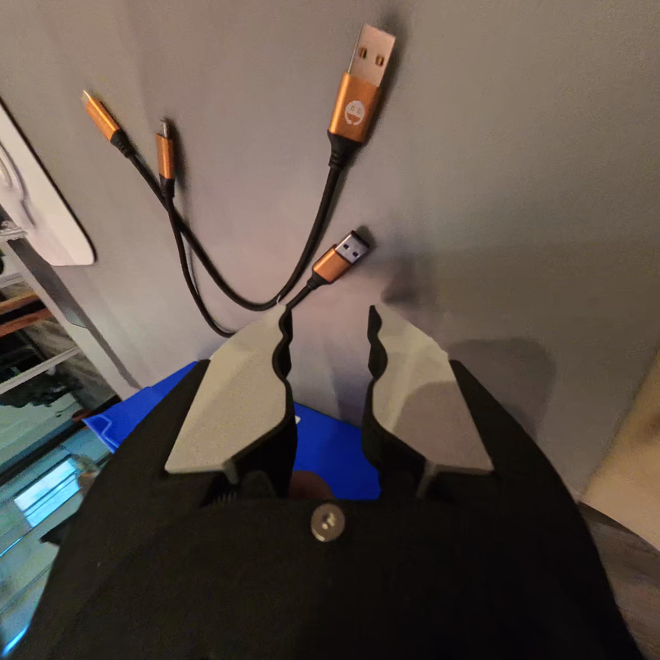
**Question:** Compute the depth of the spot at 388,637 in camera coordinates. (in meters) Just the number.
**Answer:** 0.038

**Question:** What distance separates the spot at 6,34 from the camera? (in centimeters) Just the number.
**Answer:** 17.8

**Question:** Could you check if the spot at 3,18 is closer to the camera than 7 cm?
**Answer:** No.

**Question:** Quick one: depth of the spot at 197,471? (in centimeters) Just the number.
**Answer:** 6.1

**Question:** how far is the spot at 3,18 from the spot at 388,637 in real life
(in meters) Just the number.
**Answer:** 0.341

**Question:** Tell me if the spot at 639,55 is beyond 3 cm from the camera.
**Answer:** Yes.

